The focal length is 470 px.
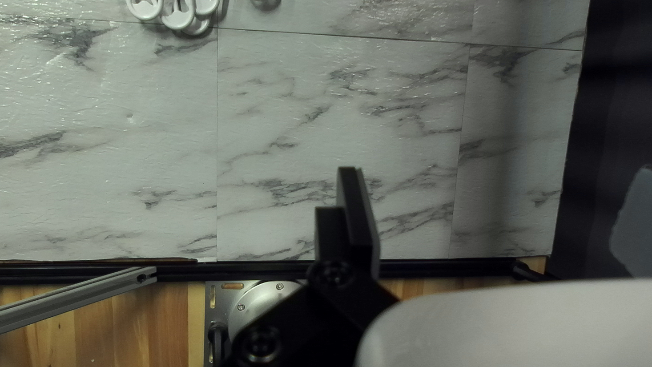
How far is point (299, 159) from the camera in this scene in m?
0.585

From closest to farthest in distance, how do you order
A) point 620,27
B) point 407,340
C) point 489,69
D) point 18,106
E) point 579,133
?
point 407,340, point 18,106, point 489,69, point 620,27, point 579,133

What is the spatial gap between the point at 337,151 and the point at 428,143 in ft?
0.393

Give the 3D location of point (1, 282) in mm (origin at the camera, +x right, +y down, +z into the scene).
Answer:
(-376, 115, 523)

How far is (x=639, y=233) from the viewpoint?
14.5cm

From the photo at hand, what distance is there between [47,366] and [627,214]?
2.107 feet

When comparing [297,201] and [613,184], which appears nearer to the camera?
[297,201]

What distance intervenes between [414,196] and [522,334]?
0.564 meters

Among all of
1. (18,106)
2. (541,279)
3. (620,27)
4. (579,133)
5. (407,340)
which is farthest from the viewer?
(579,133)

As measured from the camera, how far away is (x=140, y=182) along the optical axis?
1.795 ft

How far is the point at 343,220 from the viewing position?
121 mm

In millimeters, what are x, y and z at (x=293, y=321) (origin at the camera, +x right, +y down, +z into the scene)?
(-7, 29, 98)

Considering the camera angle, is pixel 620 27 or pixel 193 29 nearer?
pixel 193 29

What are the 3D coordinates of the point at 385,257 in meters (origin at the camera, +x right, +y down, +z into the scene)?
(0.078, 0.099, 0.635)

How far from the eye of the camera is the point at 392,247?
634mm

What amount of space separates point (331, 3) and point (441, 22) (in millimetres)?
140

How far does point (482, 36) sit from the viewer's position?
1.996 ft

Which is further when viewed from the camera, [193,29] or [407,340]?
[193,29]

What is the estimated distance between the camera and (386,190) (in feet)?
2.028

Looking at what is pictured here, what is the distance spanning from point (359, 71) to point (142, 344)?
437 millimetres

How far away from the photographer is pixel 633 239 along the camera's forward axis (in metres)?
0.147

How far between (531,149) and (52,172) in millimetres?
604

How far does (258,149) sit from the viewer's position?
571 mm
